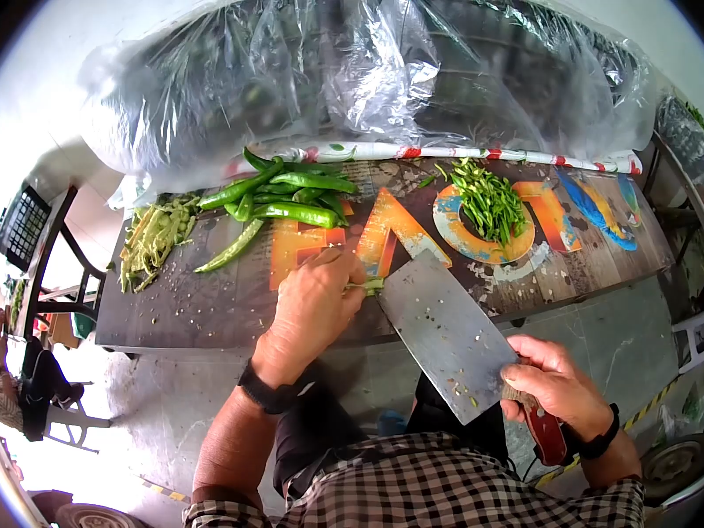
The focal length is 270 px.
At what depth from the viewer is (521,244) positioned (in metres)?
0.313

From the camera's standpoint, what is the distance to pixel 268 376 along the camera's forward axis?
210 millimetres

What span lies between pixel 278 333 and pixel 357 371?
79.7 centimetres

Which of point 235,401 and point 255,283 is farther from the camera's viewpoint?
point 255,283

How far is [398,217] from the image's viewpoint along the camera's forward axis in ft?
1.142

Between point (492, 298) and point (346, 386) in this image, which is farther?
point (346, 386)

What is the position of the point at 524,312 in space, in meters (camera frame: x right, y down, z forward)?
(0.208, 0.057, 0.275)

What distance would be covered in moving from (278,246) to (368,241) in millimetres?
117

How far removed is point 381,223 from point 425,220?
2.31 inches

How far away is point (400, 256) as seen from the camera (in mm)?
323

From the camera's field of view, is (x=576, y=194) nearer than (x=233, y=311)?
No

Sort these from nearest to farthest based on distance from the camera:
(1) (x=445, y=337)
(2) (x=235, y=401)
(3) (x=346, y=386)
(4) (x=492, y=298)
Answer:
(2) (x=235, y=401) < (1) (x=445, y=337) < (4) (x=492, y=298) < (3) (x=346, y=386)

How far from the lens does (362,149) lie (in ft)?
1.259

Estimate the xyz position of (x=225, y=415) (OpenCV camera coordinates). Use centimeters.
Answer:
(-12.1, 14.2, 20.6)

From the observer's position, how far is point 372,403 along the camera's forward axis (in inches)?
35.62

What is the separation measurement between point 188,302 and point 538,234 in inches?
19.80

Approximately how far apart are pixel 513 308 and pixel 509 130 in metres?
0.257

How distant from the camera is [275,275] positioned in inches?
12.89

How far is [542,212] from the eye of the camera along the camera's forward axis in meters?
0.332

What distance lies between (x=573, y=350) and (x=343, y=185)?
4.079 ft

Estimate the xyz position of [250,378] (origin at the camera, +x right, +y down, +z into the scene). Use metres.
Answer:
(-0.088, 0.099, 0.208)

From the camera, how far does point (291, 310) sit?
0.230m

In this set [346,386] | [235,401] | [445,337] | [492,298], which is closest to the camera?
[235,401]
